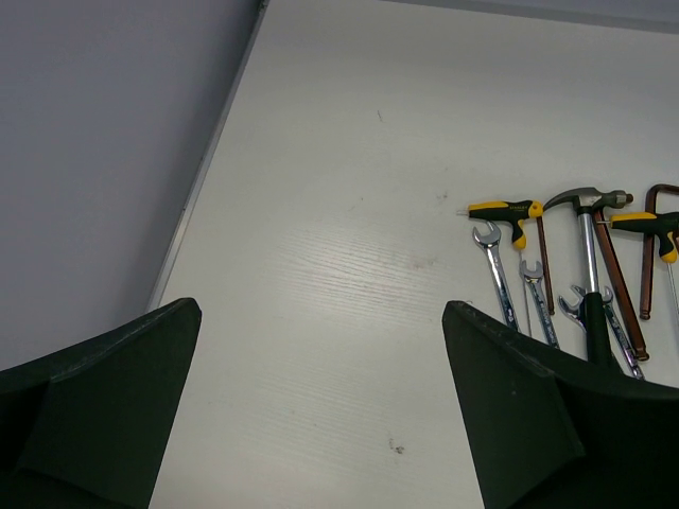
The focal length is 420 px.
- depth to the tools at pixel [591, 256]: 43 cm
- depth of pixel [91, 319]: 41 cm
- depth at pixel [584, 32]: 53 cm
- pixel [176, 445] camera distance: 41 cm
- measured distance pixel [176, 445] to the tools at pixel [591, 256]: 47 cm
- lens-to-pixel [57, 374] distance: 8 cm
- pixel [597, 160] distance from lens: 47 cm
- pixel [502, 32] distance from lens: 54 cm
